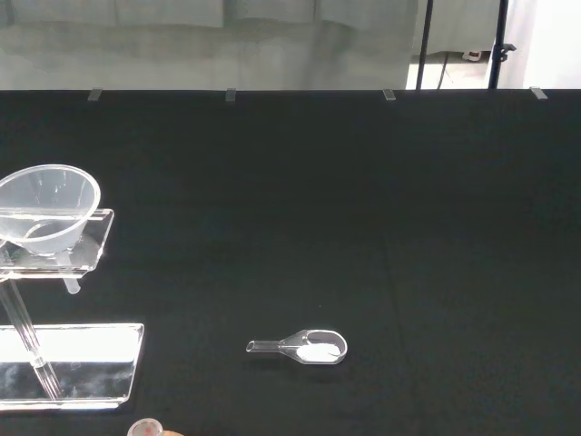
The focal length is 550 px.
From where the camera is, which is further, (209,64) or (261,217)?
(209,64)

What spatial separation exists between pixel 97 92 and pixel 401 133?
56.2cm

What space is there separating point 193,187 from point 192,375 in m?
0.326

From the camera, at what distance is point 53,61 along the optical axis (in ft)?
4.297

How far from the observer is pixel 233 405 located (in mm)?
548

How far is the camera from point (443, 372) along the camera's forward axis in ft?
1.915

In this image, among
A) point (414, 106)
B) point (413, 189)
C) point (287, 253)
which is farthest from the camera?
point (414, 106)

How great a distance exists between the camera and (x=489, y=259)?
2.351 ft

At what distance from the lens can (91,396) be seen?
552 mm

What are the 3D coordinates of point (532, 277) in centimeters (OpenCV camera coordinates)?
(29.6, 7.2, 69.2)

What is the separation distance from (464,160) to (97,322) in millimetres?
597

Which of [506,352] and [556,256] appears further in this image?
[556,256]

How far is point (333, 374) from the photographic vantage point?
578 mm

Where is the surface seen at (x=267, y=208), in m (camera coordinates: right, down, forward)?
(-0.037, -0.015, 0.787)

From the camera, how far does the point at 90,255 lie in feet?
1.483

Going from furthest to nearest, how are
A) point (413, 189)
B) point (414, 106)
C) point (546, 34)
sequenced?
point (546, 34)
point (414, 106)
point (413, 189)

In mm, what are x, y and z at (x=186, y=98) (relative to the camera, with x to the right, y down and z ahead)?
(-197, -223, 1029)

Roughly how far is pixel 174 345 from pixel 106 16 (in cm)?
92.5

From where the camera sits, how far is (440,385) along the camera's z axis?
571 millimetres

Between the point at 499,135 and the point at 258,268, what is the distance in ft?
1.684

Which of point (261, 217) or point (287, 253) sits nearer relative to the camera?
point (287, 253)

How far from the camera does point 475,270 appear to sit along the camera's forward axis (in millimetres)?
700

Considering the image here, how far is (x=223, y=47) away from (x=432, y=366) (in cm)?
96.7
